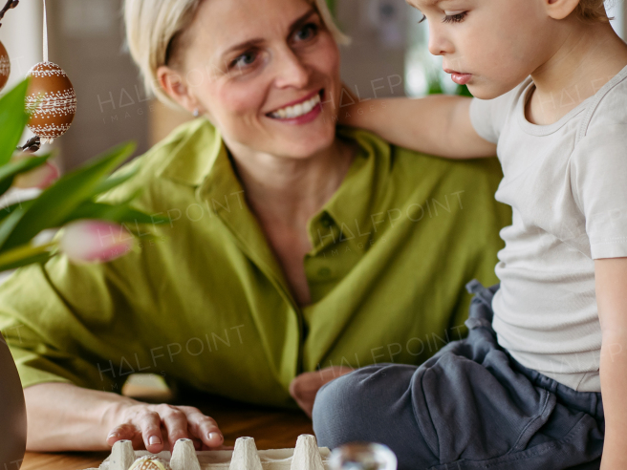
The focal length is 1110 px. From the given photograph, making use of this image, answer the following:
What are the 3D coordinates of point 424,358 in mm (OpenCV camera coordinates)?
(146, 162, 1471)

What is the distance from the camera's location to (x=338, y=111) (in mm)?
1542

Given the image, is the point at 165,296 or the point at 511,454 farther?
the point at 165,296

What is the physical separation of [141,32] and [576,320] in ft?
2.56

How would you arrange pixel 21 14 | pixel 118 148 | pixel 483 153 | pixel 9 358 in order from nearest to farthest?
pixel 118 148
pixel 9 358
pixel 483 153
pixel 21 14

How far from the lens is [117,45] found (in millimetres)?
3363

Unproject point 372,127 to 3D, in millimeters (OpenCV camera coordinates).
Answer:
(81, -148, 1527)

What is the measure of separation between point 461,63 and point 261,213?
1.68 feet

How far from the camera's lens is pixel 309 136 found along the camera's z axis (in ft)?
4.76

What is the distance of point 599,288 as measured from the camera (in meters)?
1.01

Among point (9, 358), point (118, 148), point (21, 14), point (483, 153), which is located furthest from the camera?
point (21, 14)

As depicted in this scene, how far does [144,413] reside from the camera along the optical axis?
1162 millimetres

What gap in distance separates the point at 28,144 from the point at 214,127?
59 cm

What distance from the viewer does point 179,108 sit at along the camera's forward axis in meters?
1.65

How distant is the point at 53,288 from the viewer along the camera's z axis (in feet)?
4.60

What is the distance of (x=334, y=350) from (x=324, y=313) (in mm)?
49

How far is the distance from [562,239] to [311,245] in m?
0.49

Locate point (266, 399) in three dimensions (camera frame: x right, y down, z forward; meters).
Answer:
(-0.06, 0.21, 1.46)

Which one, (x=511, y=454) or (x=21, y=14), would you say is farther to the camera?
(x=21, y=14)

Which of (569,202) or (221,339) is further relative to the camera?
(221,339)

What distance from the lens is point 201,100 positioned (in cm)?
156

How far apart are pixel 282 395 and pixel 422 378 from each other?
36 cm

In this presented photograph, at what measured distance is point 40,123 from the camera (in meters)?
1.07
